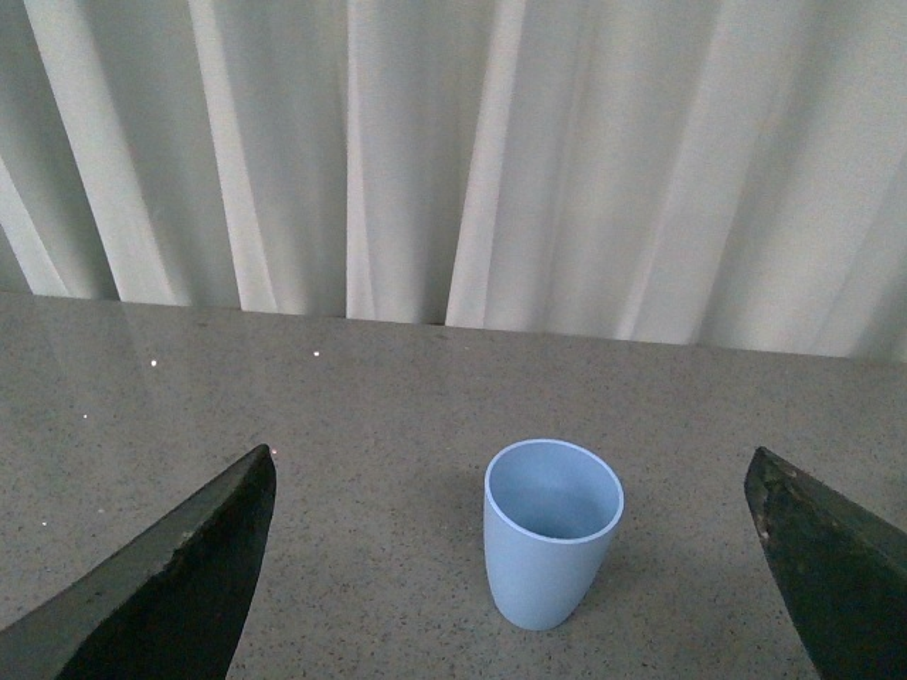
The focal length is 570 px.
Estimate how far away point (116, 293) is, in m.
0.709
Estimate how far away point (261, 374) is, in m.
0.576
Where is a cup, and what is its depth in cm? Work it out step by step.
Location: (553, 495)
Edges: (553, 439), (553, 626)
Size in pixels = 626 − 439 = 187 px
True size ≈ 11.4 cm
Distance = focal length × true size ÷ size in pixels = 570 × 11.4 ÷ 187 = 34.7 cm
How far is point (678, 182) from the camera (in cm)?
55.2
